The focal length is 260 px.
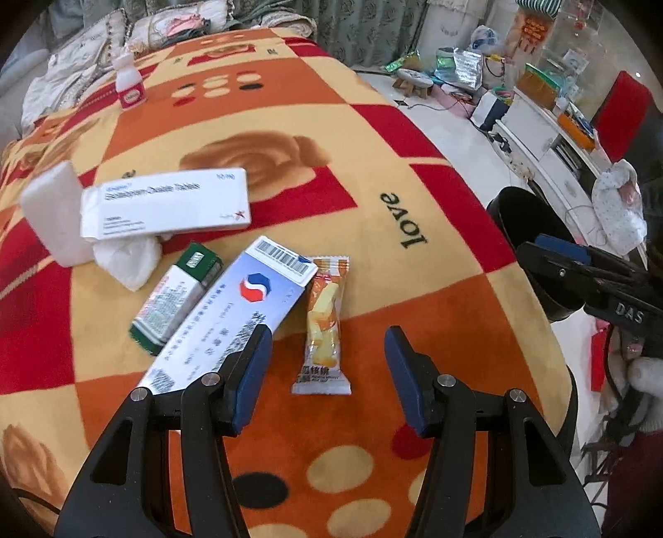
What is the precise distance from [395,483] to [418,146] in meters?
0.321

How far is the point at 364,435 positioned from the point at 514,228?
0.390m

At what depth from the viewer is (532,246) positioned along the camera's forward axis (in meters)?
0.131

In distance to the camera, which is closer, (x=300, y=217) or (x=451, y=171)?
(x=300, y=217)

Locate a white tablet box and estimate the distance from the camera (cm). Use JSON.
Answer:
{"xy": [166, 203], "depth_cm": 13.6}

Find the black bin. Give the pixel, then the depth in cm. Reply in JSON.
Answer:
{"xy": [526, 214], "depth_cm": 31.3}

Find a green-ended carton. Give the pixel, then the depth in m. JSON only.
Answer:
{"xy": [174, 298], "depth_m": 0.129}

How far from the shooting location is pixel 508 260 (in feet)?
0.661

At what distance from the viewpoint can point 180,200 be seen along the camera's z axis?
0.463 feet

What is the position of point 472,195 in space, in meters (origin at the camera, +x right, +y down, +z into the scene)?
(0.157, -0.082, 0.238)

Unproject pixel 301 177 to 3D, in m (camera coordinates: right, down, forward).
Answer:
(-0.023, -0.081, 0.211)

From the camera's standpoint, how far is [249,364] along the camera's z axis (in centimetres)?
8.6

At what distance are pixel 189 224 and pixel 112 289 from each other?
8.9 cm

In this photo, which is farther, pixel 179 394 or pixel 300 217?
pixel 300 217

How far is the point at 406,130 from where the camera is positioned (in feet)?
0.907

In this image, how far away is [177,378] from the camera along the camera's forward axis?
0.109 metres

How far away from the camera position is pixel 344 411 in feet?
0.432

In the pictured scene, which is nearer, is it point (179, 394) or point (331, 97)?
point (179, 394)

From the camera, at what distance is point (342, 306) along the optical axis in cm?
16.2

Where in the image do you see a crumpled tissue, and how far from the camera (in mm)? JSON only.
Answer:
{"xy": [129, 257], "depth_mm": 130}

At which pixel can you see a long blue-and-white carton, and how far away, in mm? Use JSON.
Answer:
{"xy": [232, 319], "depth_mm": 130}

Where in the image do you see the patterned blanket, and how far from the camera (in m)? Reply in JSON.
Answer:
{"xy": [373, 137], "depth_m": 0.255}

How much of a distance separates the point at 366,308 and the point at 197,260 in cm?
11.2
